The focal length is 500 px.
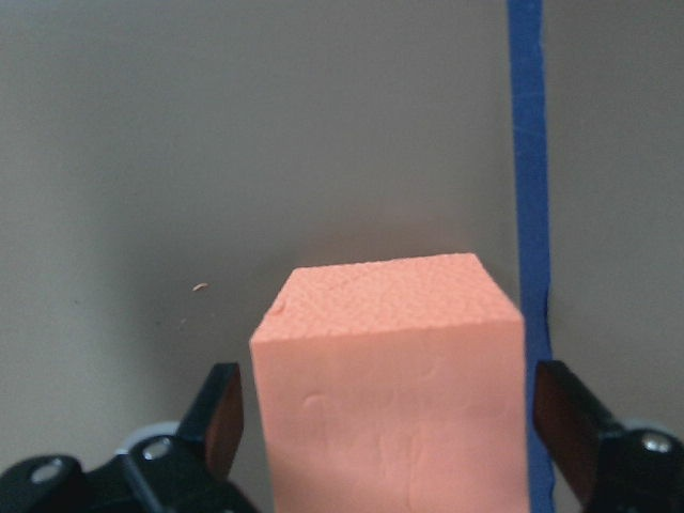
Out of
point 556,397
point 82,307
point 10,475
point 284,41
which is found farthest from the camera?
point 82,307

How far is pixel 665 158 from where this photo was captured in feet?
0.498

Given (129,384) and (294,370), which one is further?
(129,384)

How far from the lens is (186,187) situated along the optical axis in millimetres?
162

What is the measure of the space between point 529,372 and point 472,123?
0.281ft

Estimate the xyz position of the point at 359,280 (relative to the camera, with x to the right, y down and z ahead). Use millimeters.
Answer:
(3, 7, 146)

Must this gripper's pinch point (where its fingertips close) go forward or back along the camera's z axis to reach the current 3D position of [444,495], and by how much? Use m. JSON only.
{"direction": "back", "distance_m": 0.045}

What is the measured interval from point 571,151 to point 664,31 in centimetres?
4.1

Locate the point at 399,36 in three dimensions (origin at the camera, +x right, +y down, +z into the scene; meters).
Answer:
(0.014, -0.065, 0.148)

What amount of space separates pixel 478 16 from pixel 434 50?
1.5 centimetres

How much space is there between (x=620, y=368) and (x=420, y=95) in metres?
0.113

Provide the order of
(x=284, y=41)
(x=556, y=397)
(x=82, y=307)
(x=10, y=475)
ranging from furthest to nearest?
(x=82, y=307), (x=284, y=41), (x=556, y=397), (x=10, y=475)

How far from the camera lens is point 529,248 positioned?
0.527 feet

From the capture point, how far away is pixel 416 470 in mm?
113

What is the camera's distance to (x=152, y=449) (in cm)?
10.0

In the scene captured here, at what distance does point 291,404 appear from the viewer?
0.111 meters

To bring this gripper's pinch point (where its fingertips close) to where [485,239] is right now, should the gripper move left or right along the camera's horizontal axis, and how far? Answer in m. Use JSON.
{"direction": "right", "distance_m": 0.032}

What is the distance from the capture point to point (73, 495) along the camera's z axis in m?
0.093

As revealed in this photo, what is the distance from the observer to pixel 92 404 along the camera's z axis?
0.183 metres

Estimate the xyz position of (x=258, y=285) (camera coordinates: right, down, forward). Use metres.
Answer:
(-0.031, 0.010, 0.168)

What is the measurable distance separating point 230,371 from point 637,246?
0.131 meters

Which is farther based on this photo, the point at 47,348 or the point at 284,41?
the point at 47,348

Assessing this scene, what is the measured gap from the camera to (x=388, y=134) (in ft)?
0.507

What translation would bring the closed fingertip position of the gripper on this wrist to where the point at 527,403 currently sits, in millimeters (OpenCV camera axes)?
(50, 13, 14)

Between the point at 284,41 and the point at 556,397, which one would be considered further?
the point at 284,41

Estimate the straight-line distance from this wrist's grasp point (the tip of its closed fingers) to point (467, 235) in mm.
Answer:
52
